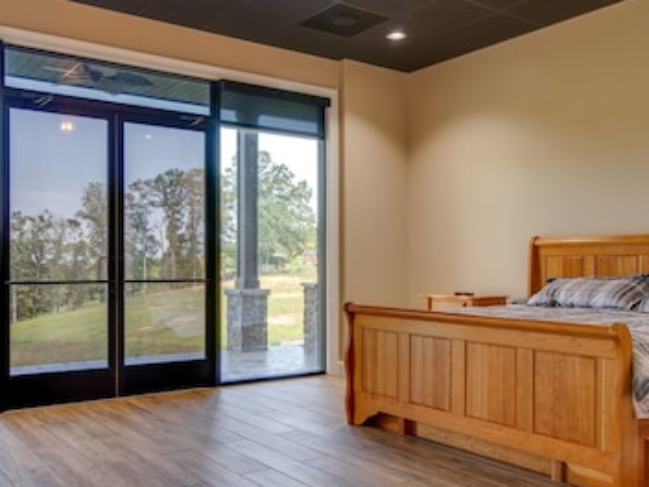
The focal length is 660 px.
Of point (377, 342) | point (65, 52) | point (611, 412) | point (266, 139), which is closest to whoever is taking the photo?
point (611, 412)

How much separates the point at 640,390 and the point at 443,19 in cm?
354

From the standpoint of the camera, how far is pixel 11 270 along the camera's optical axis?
4848 mm

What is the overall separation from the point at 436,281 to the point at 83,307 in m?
3.32

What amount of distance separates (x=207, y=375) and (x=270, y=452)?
2101mm

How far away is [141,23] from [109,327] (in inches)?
97.5

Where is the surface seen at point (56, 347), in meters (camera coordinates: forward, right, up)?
(5.03, -2.06, -0.80)

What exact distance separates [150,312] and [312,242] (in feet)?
5.87

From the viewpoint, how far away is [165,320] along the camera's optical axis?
5.55 m

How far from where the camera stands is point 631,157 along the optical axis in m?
5.05

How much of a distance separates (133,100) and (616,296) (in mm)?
3994

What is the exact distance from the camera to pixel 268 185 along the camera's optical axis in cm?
626

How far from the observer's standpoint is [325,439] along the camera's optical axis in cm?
402

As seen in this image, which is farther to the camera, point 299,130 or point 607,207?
point 299,130

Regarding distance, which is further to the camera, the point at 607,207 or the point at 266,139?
the point at 266,139

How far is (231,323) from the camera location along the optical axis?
19.6 feet

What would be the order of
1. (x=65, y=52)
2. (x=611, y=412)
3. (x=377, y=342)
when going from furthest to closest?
(x=65, y=52) → (x=377, y=342) → (x=611, y=412)

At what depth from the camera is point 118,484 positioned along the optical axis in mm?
3204

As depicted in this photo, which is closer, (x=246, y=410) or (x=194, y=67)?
(x=246, y=410)

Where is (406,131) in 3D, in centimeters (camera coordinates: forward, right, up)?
(698, 86, 116)

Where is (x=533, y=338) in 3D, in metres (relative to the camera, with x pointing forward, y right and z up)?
(3.31, 1.05, -0.48)

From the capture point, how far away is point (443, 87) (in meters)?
6.60

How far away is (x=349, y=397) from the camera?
442 centimetres
